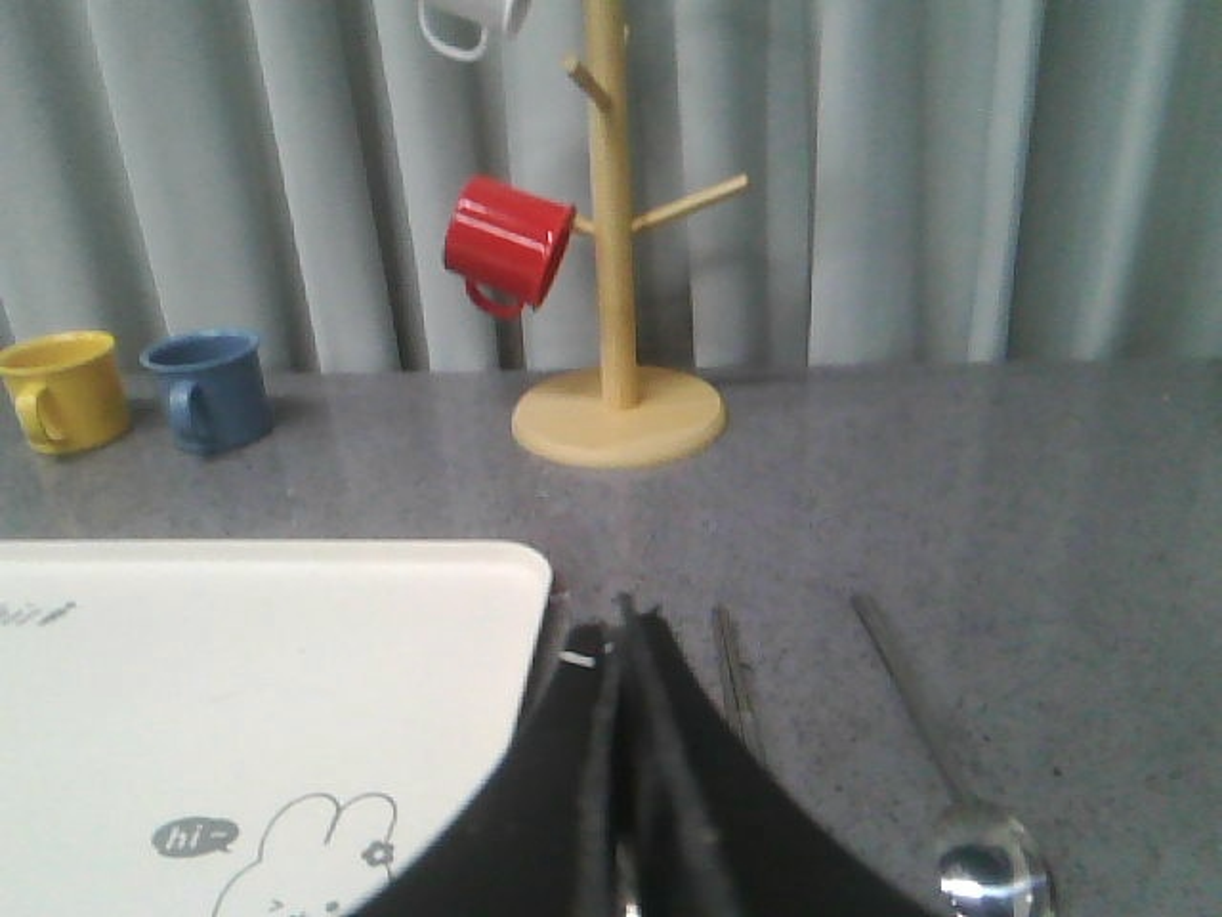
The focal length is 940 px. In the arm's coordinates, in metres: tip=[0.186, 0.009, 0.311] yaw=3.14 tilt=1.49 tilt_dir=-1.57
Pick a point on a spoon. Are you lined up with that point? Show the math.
Spoon: at (990, 864)
Going straight down, the gripper lands: below the image
Gap right in the image ≈ 0.109 m
Gap up in the image ≈ 0.140 m
Image right, in the arm's axes = (cos(yaw), sin(yaw)) = (cos(3.14), sin(3.14)) = (-1.000, 0.002)
Image up, in the arm's axes = (-sin(yaw), cos(yaw)) = (-0.002, -1.000)
Move = gap right · image right + gap up · image up = 0.109 · (-1.000, 0.002) + 0.140 · (-0.002, -1.000) = (-0.109, -0.140) m
New position = tip + move = (0.186, 0.009) + (-0.109, -0.140) = (0.077, -0.131) m
Distance to move = √((-0.109)² + (-0.140)²) = 0.177 m
Lined up (within 0.02 m)? 0.177 ≥ 0.02, so no
